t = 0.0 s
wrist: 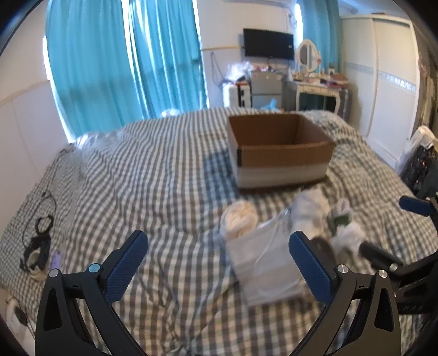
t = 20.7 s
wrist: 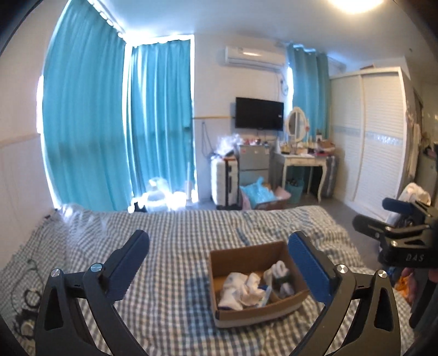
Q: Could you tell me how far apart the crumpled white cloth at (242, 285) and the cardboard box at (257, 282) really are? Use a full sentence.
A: From the crumpled white cloth at (242, 285) to the cardboard box at (257, 282) it is 41 mm.
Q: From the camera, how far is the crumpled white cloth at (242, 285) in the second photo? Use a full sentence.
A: The crumpled white cloth at (242, 285) in the second photo lies at roughly 327 mm from the camera.
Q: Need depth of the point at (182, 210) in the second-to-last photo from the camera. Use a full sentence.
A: The scene depth at the point at (182, 210) in the second-to-last photo is 324 mm.
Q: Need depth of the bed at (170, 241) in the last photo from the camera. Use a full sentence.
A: By my estimate, the bed at (170, 241) in the last photo is 556 mm from the camera.
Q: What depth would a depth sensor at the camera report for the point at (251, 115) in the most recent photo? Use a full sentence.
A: Looking through the camera, the point at (251, 115) in the most recent photo is about 2091 mm away.
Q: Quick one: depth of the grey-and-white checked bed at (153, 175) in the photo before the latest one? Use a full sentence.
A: The grey-and-white checked bed at (153, 175) in the photo before the latest one has a depth from the camera of 411 mm.
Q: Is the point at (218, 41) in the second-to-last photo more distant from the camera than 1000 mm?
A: Yes
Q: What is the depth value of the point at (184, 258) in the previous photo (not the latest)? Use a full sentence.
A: The distance from the camera to the point at (184, 258) in the previous photo (not the latest) comes out to 253 mm.
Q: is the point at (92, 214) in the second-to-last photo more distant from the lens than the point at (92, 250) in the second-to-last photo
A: Yes
